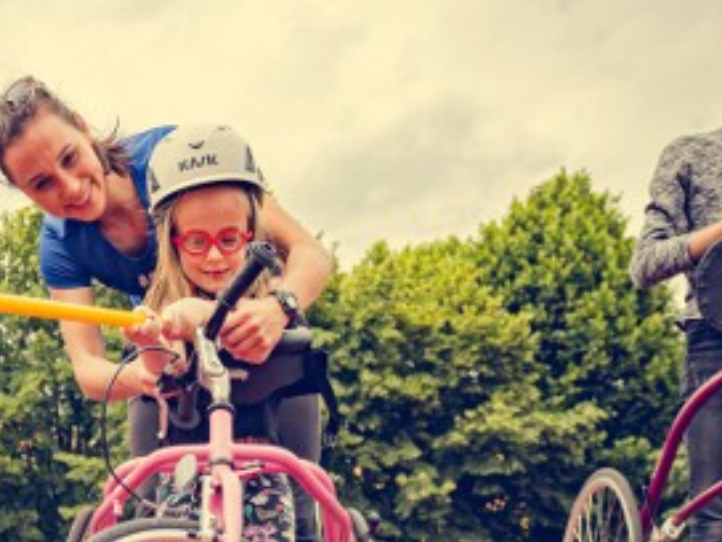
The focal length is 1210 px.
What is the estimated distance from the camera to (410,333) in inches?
1053

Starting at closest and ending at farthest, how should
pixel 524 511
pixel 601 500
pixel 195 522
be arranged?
pixel 195 522, pixel 601 500, pixel 524 511

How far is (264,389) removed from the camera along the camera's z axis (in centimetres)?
385

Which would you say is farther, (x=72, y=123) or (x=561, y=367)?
(x=561, y=367)

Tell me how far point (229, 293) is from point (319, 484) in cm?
70

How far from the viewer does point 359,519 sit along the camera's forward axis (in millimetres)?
3889

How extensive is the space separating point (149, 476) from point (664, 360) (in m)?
25.8

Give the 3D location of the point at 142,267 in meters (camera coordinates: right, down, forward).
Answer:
(-0.81, -0.02, 4.45)

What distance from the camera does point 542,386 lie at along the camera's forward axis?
2846 centimetres

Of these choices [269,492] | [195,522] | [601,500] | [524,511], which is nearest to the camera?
[195,522]

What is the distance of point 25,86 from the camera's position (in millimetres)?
4069

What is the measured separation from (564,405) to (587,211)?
4.96 meters

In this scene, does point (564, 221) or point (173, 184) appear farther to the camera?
point (564, 221)

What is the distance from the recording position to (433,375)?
2660cm

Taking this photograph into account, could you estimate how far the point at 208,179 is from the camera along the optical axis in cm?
374

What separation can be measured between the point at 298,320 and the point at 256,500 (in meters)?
0.58

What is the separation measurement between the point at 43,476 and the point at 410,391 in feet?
28.1

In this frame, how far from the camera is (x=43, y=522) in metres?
26.6

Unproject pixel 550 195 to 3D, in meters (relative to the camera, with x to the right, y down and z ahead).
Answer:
(4.71, -1.87, 31.02)

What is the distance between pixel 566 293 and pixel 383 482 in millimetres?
6885

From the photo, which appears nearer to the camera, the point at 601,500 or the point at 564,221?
the point at 601,500

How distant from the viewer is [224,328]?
11.1 feet

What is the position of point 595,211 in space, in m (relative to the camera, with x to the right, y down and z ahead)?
(5.67, -1.43, 30.18)
